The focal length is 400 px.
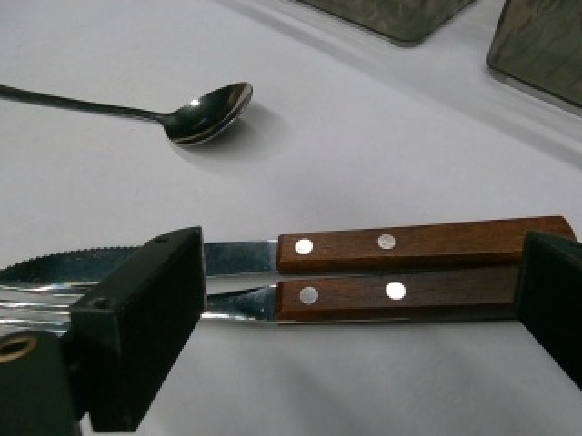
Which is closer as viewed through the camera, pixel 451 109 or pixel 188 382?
pixel 188 382

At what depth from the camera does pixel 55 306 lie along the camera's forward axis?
0.458 feet

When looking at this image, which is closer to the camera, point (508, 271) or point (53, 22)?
point (508, 271)

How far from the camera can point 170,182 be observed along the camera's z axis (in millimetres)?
169

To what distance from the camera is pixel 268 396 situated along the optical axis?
0.113 meters

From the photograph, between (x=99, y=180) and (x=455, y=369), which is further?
(x=99, y=180)

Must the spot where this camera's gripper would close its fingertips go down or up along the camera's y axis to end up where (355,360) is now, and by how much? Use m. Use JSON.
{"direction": "down", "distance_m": 0.036}

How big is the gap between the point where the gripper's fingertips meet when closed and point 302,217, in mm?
41

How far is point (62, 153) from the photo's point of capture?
18.9 centimetres

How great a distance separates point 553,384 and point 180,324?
0.102m

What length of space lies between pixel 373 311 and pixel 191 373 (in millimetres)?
57

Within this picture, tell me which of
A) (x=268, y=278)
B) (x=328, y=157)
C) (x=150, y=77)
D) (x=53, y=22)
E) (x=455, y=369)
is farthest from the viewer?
(x=53, y=22)

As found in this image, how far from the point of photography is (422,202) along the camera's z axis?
14.8 centimetres

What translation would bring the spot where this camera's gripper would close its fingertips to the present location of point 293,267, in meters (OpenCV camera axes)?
(-0.016, 0.010, 0.019)

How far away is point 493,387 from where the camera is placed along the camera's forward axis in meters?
0.107

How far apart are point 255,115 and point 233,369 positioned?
0.383 ft

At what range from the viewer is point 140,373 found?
6.8cm

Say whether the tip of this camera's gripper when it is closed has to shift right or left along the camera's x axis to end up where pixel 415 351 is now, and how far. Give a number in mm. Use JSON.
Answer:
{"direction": "right", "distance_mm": 20}

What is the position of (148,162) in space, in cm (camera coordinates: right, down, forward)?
(-6.2, -2.4, 17.8)

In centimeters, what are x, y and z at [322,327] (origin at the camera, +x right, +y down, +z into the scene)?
(1.0, 3.5, 12.4)

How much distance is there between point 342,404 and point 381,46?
0.591 ft

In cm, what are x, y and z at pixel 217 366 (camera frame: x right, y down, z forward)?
(-2.2, 4.5, 12.0)

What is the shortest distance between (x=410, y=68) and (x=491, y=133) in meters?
0.057

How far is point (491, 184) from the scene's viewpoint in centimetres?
14.9

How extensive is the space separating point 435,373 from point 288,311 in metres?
0.046

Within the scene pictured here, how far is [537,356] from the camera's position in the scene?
0.362 feet

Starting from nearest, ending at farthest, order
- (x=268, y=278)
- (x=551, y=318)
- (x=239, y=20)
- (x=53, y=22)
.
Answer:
1. (x=551, y=318)
2. (x=268, y=278)
3. (x=239, y=20)
4. (x=53, y=22)
